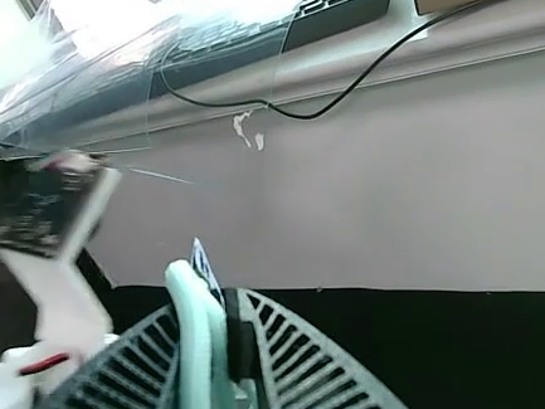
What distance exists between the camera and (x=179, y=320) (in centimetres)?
12.0

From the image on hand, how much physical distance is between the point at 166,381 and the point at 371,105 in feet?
1.267

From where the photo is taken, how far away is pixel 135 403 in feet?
0.316

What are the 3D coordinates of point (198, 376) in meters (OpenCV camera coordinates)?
(-0.014, 0.033, 0.108)

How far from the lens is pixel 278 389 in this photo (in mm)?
97

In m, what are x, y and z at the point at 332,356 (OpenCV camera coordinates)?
(0.011, 0.028, 0.105)

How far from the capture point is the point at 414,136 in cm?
46.8

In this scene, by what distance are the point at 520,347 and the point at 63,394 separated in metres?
0.497

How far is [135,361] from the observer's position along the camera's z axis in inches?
4.20

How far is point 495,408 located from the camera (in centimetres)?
47.6

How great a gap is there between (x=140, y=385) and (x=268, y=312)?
31 millimetres

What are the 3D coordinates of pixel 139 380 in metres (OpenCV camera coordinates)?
(-0.024, 0.032, 0.102)

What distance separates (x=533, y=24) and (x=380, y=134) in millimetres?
145

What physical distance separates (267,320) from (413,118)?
0.369 m

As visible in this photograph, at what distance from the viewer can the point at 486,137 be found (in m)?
0.448

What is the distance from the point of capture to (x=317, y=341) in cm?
10.9

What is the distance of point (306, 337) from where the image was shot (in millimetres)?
110
